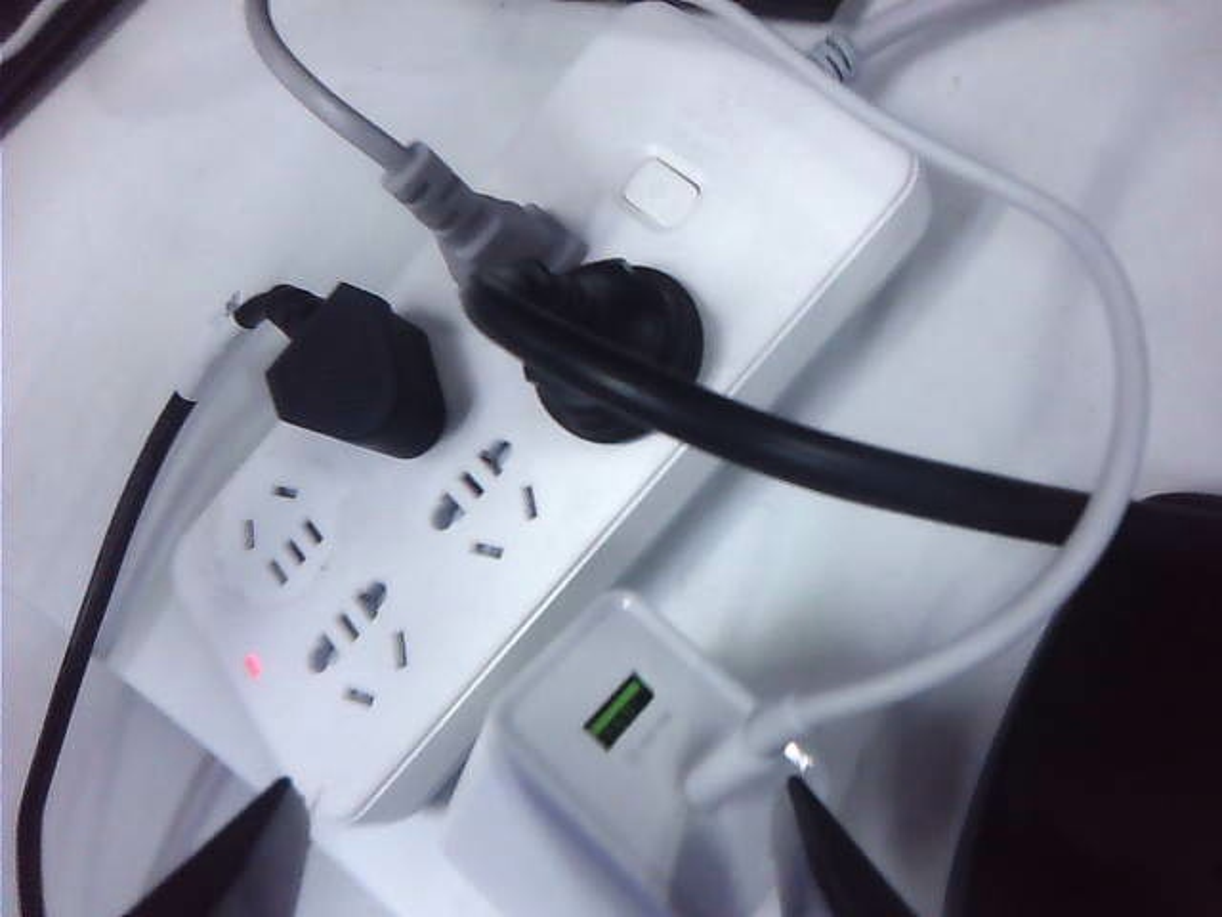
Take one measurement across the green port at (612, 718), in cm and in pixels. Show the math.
Real size ≈ 1.1 cm
Opposite edges: (594, 738), (645, 684)
Size in the image = √((645 - 594)² + (738 - 684)²) = 74 px
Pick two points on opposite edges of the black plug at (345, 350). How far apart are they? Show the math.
Real size ≈ 3.4 cm
Opposite edges: (319, 433), (364, 291)
Size in the image = √((364 - 319)² + (433 - 291)²) = 149 px
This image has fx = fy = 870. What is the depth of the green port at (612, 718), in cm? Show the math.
Depth = focal length × real size / size in the image = 870 × 1.1 / 74 = 12.9 cm
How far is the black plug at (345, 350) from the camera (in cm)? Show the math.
Depth = focal length × real size / size in the image = 870 × 3.4 / 149 = 19.9 cm
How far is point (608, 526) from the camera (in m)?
0.18
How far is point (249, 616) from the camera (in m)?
0.21
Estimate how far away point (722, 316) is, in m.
0.18
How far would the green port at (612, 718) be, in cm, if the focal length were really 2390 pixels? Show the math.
Depth = focal length × real size / size in the image = 2390 × 1.1 / 74 = 35.5 cm
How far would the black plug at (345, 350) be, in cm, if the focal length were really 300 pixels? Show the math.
Depth = focal length × real size / size in the image = 300 × 3.4 / 149 = 6.8 cm
